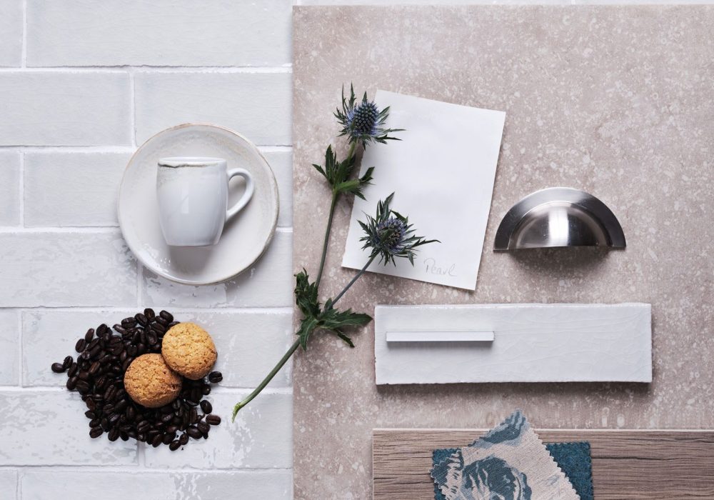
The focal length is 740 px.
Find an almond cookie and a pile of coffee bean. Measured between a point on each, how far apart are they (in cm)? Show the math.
Almond cookie: pixel (151, 381), depth ≈ 55.9 cm
Pile of coffee bean: pixel (114, 397), depth ≈ 58.0 cm
Gap across the image ≈ 3.8 cm
Depth gap = 58.0 − 55.9 = 2.1 cm
Distance = √(gap across the image² + depth gap²) = √(3.8² + 2.1²) = 4.3 cm
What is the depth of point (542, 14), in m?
0.58
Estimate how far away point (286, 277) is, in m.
0.59
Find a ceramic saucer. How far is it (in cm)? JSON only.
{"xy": [235, 231], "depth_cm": 58.5}
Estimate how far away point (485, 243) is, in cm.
58.4
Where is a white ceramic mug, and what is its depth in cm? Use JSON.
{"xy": [196, 198], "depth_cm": 53.6}
